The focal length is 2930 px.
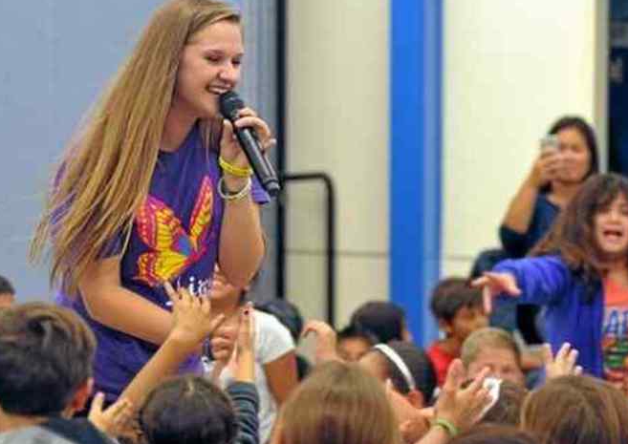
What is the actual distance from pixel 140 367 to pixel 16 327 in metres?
1.25

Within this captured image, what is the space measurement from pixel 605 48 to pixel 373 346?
3.21 metres

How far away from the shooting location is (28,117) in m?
13.4

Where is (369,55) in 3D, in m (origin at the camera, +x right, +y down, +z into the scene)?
(0.26, -0.77, 13.63)

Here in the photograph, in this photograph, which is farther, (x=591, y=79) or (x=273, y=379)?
(x=591, y=79)

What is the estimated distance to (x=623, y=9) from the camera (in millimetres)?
13632

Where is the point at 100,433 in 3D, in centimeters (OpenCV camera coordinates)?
(-41, 41, 559)

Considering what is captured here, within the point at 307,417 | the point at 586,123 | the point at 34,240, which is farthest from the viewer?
the point at 586,123

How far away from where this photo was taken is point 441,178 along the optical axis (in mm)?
13402

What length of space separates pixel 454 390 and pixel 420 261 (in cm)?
671

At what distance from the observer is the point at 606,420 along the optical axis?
619 centimetres

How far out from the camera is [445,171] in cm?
1339

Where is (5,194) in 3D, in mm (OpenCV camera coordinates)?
(-1417, -127, 13437)

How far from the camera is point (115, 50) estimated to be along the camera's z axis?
531 inches

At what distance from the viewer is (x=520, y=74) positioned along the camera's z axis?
13048 mm

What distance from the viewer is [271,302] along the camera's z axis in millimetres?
11868

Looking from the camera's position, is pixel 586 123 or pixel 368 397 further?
pixel 586 123

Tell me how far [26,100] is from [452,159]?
1977mm

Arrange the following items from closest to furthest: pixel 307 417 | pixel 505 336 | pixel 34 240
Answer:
pixel 307 417 < pixel 34 240 < pixel 505 336

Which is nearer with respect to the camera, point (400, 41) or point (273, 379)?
point (273, 379)

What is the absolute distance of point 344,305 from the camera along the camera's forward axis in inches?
546

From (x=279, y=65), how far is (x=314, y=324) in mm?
6056

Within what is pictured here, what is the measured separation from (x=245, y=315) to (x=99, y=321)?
57 cm
